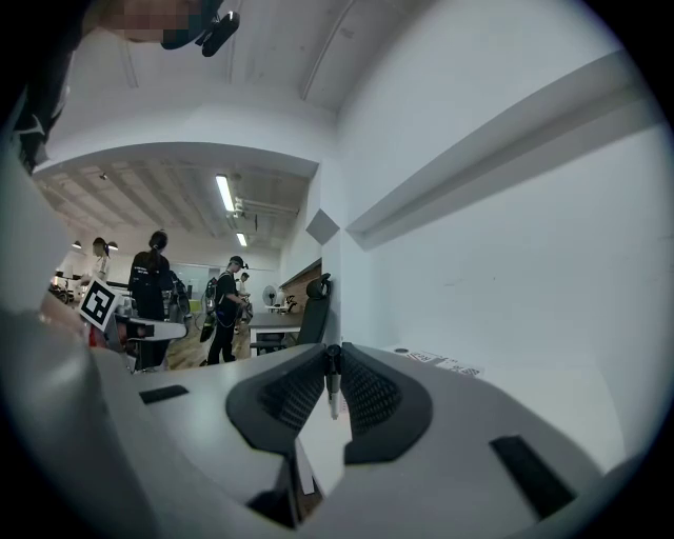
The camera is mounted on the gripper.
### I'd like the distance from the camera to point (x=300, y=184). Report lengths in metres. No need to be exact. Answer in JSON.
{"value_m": 2.9}

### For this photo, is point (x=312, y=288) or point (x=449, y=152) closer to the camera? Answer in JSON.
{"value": "point (x=449, y=152)"}

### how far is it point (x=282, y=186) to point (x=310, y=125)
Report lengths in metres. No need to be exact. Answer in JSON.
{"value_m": 1.9}

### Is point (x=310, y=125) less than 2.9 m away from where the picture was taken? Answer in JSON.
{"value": true}

